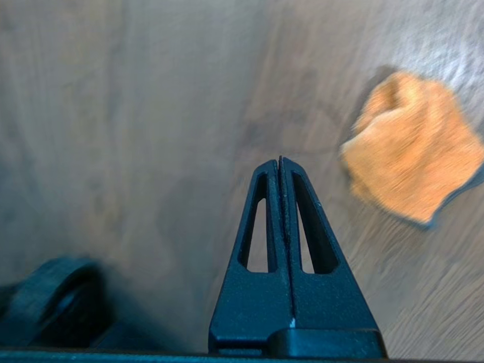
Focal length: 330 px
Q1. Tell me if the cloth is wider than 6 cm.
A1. Yes

